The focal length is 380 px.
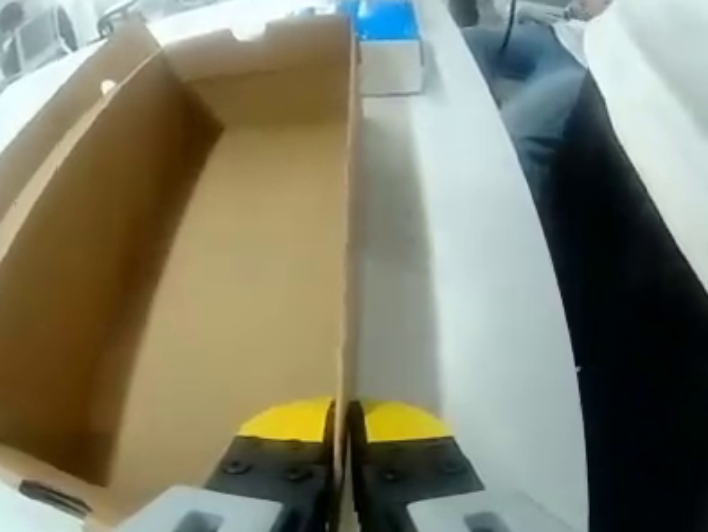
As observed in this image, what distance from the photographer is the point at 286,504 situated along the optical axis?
63 mm

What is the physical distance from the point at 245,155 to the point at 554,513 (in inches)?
11.38

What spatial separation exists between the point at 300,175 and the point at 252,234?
2.16 inches

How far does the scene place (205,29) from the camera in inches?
19.57

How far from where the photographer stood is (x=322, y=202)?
0.23m

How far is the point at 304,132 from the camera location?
272 millimetres

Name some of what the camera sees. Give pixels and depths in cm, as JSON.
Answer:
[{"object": "small packet", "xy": [385, 27], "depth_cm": 27.3}, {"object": "white table", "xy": [460, 283], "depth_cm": 19.9}]

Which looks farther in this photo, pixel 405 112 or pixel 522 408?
pixel 405 112

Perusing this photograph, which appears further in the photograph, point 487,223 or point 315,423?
point 487,223

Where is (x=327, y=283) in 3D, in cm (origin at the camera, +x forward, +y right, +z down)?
(19.7, -1.3, 0.9)

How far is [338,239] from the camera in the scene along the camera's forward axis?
213 mm

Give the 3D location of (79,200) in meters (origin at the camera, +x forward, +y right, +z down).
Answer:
(0.161, -0.144, -0.032)

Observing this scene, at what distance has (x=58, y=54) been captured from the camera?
1839 millimetres

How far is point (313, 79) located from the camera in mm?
249

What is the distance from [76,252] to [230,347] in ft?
0.32

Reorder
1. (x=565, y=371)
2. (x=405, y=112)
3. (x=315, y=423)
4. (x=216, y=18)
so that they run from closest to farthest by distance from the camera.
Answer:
(x=315, y=423), (x=565, y=371), (x=405, y=112), (x=216, y=18)

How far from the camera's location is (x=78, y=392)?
0.15 m

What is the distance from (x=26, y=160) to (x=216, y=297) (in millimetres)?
153
